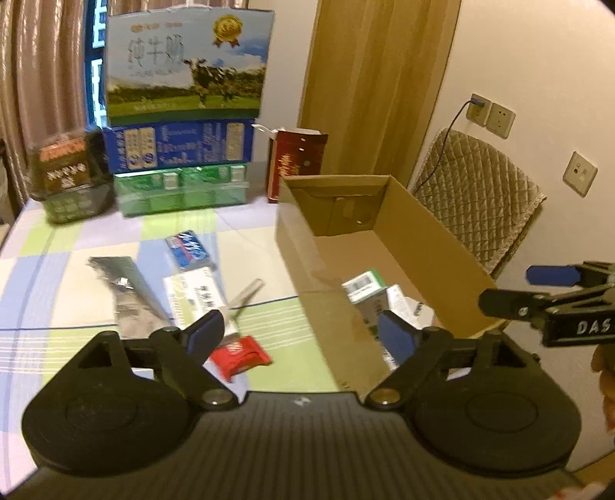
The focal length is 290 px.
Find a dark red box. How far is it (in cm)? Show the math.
Position in the image: (296, 162)
Edges: (268, 161), (319, 172)
Size in pixels = sqrt((319 - 268)**2 + (172 - 161)**2) = 52 px
Real size ~ 10.5 cm
Depth = focal length * real size / size in pixels = 290 * 10.5 / 52 = 58.6 cm
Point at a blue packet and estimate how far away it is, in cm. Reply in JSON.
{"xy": [188, 248], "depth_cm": 42.7}
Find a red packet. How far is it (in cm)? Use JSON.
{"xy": [240, 356], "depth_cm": 31.8}
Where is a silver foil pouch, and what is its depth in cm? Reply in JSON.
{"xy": [127, 292], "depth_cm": 31.2}
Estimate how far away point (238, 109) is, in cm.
45.3
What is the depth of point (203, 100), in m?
0.419
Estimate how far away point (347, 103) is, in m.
0.735
